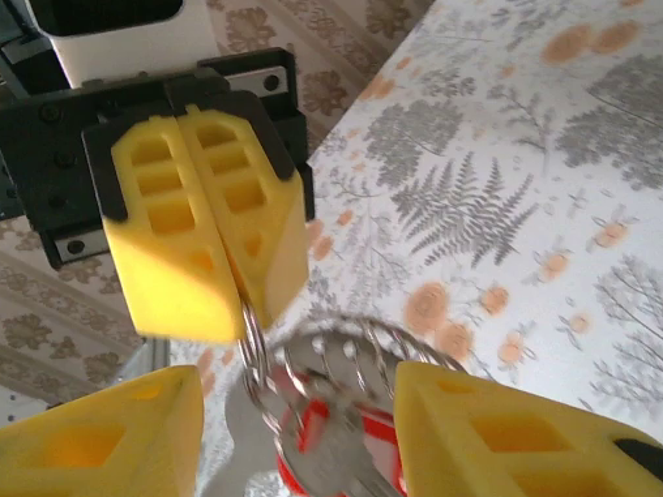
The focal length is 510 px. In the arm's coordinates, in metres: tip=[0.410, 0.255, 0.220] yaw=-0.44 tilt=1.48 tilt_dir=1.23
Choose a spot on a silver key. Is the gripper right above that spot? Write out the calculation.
Silver key: pixel (333, 480)
Where the gripper would land: below the image
Gap right in the image ≈ -0.021 m
Gap up in the image ≈ 0.001 m
Image right, in the arm's axes = (cos(yaw), sin(yaw)) = (cos(-0.44), sin(-0.44)) = (0.905, -0.426)
Image up, in the arm's axes = (-sin(yaw), cos(yaw)) = (0.426, 0.905)
Move = gap right * image right + gap up * image up = -0.021 * (0.905, -0.426) + 0.001 * (0.426, 0.905) = (-0.019, 0.010) m
Goal = tip + move = (0.410, 0.255) + (-0.019, 0.010) = (0.391, 0.265) m
Length of the move = sqrt((-0.019)^2 + 0.010^2) = 0.021 m
Lined up (within 0.02 m)? 0.021 >= 0.02, so no
